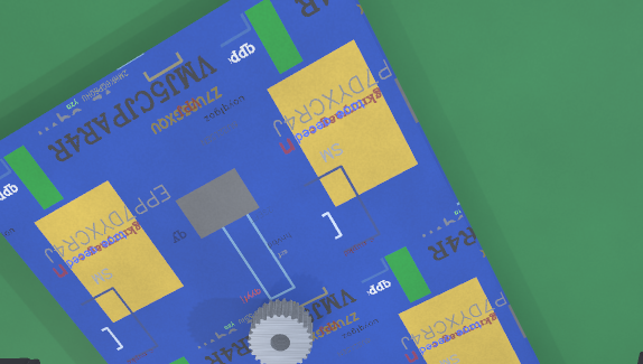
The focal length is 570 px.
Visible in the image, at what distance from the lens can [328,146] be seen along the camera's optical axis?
0.189 m

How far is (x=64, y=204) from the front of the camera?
19.5 centimetres

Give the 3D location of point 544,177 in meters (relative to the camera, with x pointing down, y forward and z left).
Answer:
(-0.001, 0.202, -0.080)

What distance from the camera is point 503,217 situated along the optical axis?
20.7cm

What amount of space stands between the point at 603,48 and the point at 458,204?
0.226 ft

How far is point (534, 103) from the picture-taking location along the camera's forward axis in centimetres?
19.4

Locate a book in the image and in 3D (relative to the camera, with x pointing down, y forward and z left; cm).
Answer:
(258, 214), at (1.1, 19.6, 2.2)

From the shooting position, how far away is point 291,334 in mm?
198

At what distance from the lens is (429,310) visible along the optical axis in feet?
0.680

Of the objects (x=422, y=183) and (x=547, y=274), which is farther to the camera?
(x=547, y=274)

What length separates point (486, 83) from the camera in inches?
7.57

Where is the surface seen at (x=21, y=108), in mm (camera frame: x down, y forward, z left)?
(-25, 195, 102)

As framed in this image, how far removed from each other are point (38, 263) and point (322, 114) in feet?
0.375

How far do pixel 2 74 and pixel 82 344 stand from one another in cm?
10.5

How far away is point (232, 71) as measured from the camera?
0.596ft

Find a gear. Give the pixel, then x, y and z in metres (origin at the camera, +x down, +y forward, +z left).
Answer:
(280, 345), at (0.059, 0.203, 0.015)

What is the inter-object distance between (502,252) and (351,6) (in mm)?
105
